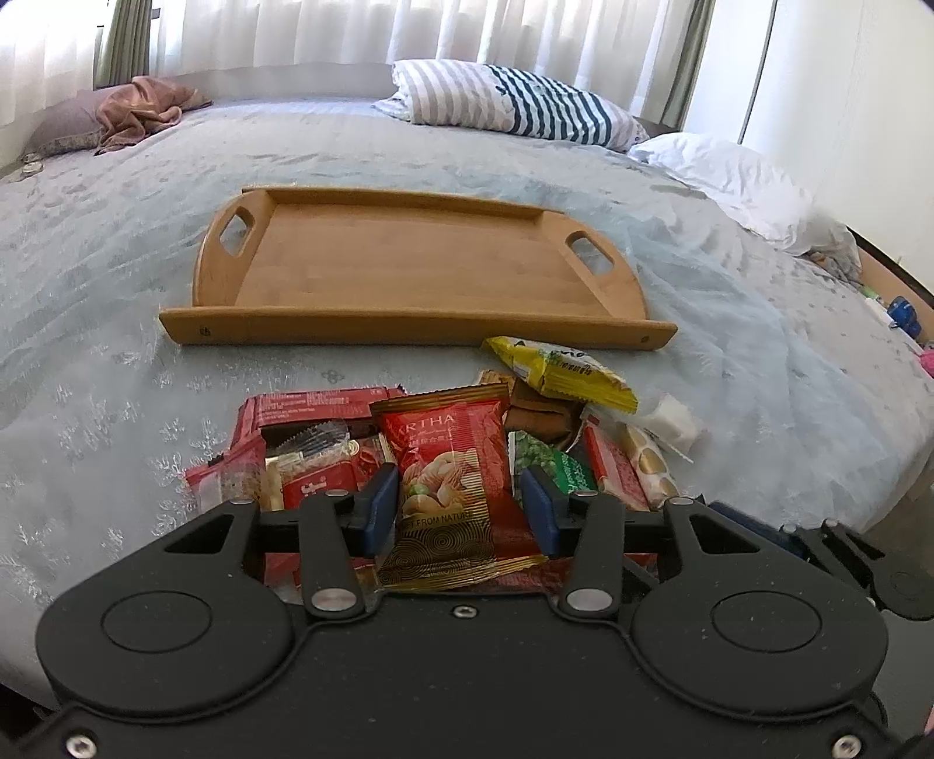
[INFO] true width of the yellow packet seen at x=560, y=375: 29 millimetres
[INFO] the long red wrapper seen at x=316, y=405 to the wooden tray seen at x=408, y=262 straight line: 191 millimetres
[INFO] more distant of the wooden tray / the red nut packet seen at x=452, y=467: the wooden tray
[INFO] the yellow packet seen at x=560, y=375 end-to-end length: 80 millimetres
